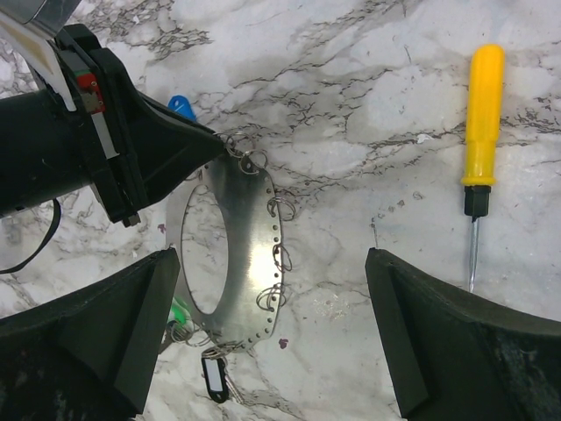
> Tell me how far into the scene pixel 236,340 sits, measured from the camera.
Approx. 295 mm
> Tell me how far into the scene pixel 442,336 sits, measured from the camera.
Approx. 78 mm
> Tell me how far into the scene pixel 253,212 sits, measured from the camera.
Approx. 280 mm
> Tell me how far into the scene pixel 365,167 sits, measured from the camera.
Approx. 241 mm
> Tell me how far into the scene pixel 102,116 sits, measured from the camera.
Approx. 173 mm
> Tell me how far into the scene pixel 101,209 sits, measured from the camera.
Approx. 353 mm
